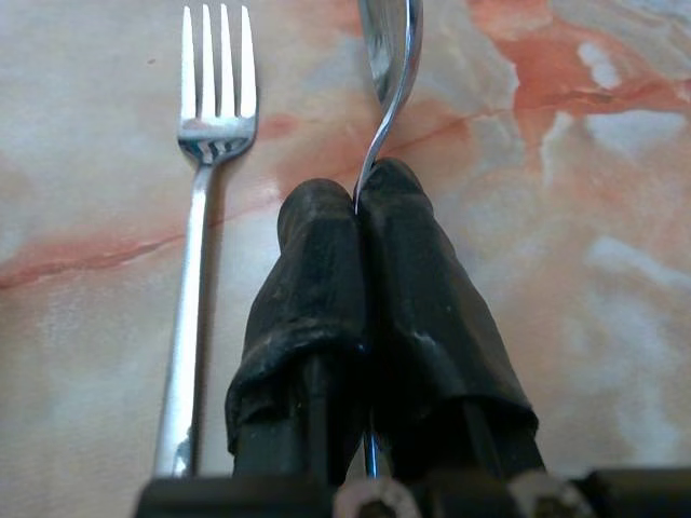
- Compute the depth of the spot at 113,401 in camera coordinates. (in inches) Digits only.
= 3.6
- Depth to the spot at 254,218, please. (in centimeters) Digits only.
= 11.5
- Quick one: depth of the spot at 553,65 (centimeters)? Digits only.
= 15.5
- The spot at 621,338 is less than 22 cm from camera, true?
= Yes
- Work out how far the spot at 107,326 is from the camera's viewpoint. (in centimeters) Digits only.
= 9.9
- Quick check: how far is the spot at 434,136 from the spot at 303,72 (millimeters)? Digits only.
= 48
